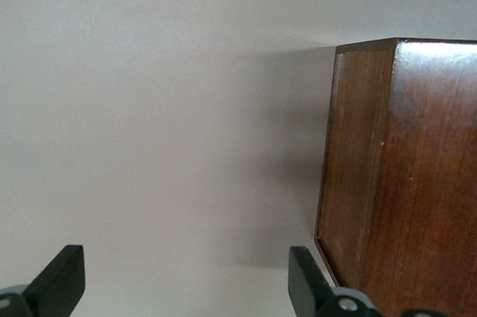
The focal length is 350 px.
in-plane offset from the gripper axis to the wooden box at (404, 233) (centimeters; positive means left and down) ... -24, 7
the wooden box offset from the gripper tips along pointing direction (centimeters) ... 23
